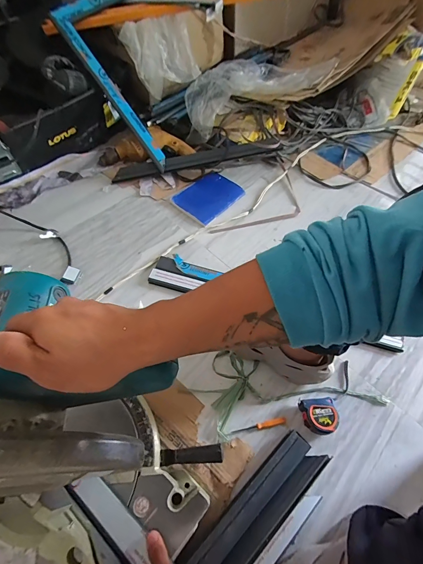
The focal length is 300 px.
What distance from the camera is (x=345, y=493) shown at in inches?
21.98

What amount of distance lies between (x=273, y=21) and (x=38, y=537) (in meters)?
1.66

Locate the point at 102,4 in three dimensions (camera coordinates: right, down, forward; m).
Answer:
(-0.313, -0.796, 0.865)

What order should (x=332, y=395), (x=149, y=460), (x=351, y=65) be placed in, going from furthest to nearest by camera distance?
(x=351, y=65)
(x=332, y=395)
(x=149, y=460)

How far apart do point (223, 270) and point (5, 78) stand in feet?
2.77

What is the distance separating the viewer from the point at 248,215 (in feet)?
3.00

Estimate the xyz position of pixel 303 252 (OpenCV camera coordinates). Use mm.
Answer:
(62, -20, 203)

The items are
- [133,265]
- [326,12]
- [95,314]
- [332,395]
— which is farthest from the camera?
[326,12]

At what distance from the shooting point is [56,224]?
0.85 m

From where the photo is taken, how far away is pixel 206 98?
3.306 feet

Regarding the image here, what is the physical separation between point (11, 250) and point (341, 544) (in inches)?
37.83

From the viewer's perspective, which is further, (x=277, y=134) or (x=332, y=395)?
(x=277, y=134)

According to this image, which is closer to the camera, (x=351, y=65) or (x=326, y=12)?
(x=351, y=65)

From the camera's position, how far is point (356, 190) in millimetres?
1030

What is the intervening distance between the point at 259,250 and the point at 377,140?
789mm

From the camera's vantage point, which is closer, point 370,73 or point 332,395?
point 332,395

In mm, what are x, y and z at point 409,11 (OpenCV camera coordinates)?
(752, -1029, 1146)

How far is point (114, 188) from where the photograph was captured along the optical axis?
0.95 m

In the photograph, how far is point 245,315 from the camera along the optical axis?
0.21 metres

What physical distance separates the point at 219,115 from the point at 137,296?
0.69 m

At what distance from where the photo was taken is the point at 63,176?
0.97m

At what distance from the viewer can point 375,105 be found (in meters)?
1.23

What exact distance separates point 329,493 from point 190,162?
93.2 centimetres
